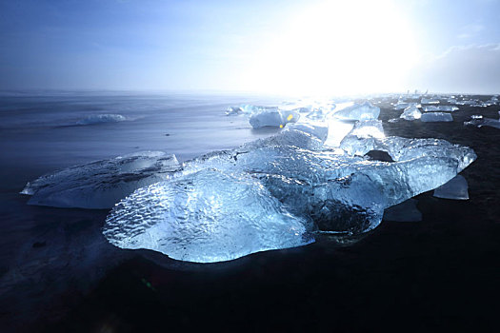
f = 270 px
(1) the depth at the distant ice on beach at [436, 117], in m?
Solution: The camera is 4.02 metres from the distant ice on beach at [436, 117].
